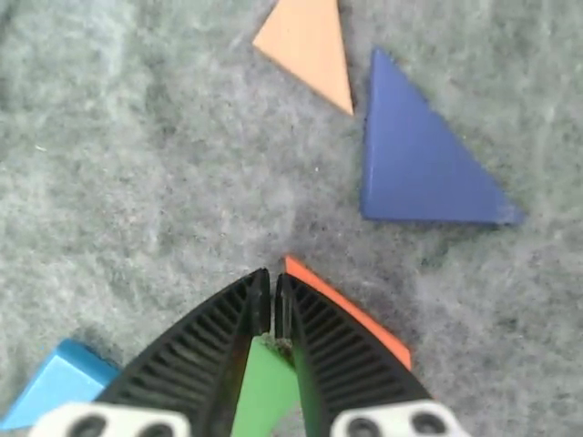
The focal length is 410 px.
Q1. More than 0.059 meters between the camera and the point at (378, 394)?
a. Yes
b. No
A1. a

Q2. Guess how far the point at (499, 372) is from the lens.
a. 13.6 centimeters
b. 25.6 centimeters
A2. a

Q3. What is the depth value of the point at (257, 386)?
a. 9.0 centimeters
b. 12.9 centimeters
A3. b

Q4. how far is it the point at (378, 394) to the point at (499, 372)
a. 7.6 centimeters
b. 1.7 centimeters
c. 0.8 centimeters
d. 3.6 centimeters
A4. a

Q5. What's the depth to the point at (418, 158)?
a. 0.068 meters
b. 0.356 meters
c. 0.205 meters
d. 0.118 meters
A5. d

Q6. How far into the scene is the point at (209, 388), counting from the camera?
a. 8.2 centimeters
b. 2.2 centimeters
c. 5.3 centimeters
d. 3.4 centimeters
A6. a

